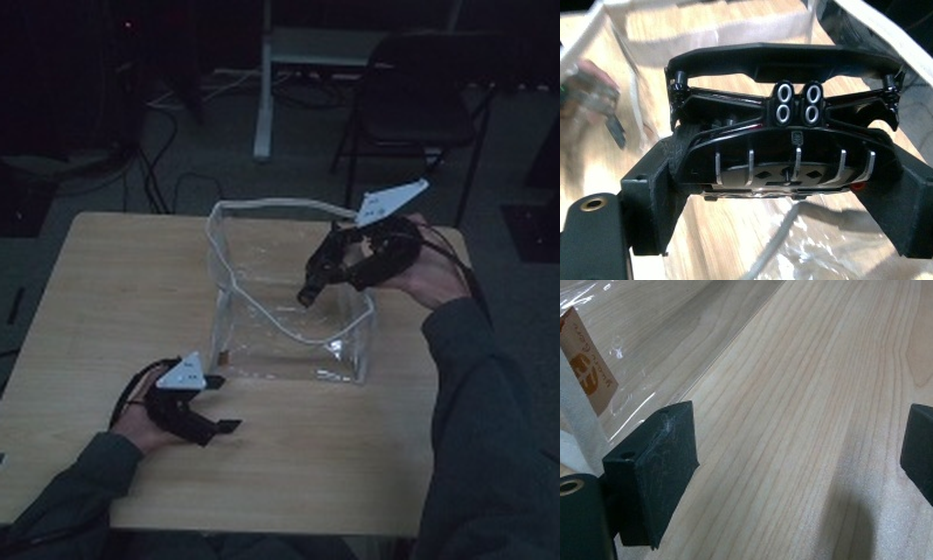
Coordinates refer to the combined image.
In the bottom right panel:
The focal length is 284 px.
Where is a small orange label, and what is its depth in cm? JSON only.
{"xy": [584, 372], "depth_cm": 8.5}
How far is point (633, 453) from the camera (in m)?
0.06
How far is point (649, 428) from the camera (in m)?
0.07
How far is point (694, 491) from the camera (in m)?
0.11
